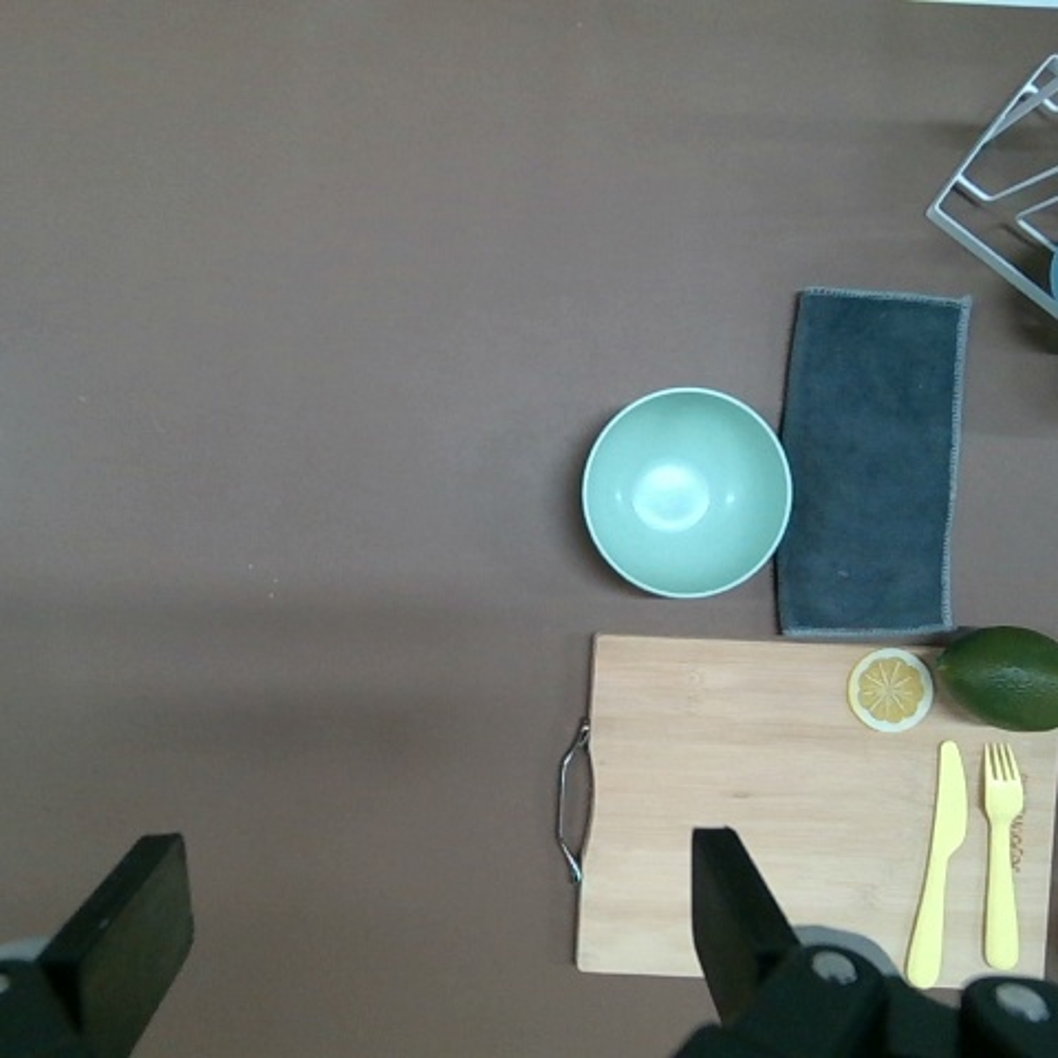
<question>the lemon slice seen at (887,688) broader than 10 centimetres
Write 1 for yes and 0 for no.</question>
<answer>0</answer>
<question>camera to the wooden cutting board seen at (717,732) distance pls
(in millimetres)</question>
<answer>I'd say 586 millimetres.</answer>
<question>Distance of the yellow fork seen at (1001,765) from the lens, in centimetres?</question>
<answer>It's roughly 58.6 centimetres from the lens.</answer>
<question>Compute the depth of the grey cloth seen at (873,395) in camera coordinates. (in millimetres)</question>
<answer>About 588 millimetres from the camera.</answer>
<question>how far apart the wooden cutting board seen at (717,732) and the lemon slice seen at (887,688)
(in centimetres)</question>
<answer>My estimate is 12.1 centimetres.</answer>
